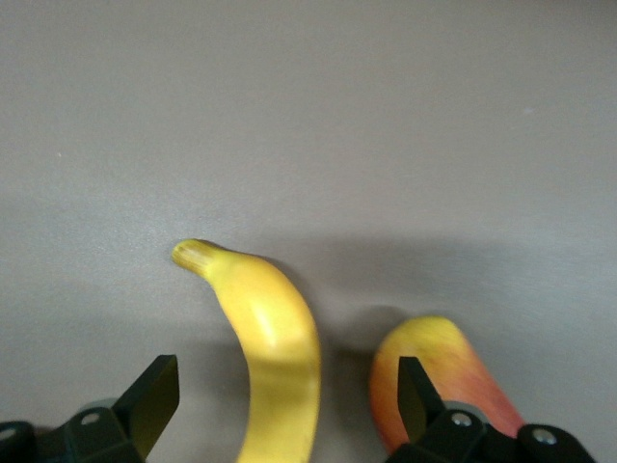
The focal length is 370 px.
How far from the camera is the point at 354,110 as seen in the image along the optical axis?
220 millimetres

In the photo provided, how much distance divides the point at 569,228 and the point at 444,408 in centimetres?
16.4

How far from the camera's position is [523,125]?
0.729ft

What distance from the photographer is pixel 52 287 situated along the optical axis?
20.9 centimetres

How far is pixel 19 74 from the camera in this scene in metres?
0.215

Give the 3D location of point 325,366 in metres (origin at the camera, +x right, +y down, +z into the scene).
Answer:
(0.008, 0.074, 0.212)

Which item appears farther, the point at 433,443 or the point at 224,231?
the point at 224,231

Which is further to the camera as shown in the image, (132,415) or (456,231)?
(456,231)

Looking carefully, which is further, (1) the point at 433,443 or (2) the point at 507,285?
(2) the point at 507,285

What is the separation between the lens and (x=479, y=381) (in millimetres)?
169

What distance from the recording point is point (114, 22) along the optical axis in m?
0.218

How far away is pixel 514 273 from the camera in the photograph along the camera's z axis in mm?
217

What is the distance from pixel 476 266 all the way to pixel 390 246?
2.04 inches

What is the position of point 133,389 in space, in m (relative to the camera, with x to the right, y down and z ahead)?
(-0.058, 0.050, 0.122)

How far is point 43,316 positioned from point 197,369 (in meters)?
0.091

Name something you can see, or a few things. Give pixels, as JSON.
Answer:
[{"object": "mango", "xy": [438, 376]}]

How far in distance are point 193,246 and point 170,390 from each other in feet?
0.271

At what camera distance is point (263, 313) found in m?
0.179
